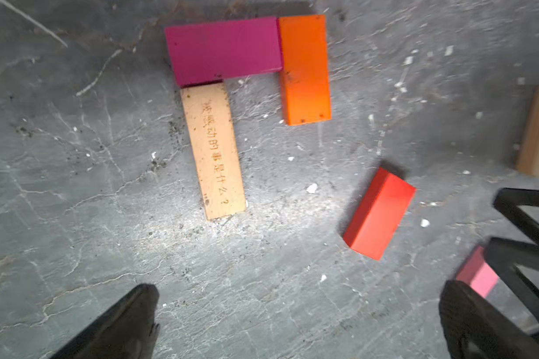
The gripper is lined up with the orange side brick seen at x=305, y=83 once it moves 0.4 cm to the right and 3.5 cm up.
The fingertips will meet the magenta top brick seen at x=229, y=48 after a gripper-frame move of 3.9 cm to the left, 5.6 cm up and 10.4 cm forward.
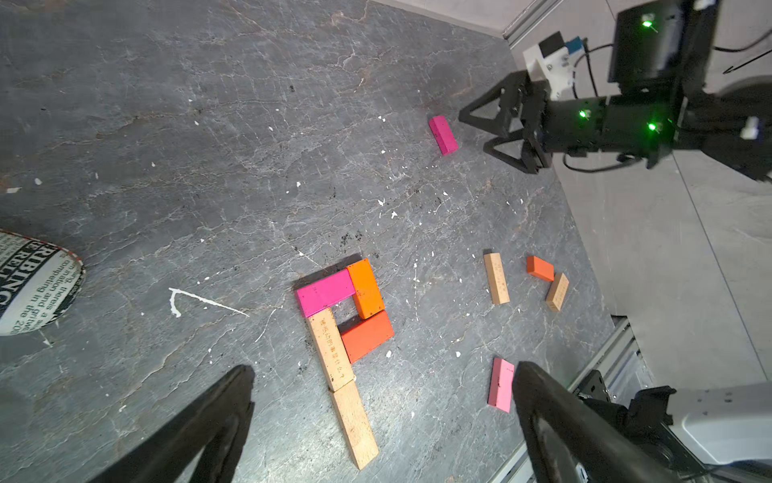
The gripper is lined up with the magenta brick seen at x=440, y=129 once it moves 9.4 cm to the right and 2.6 cm up.
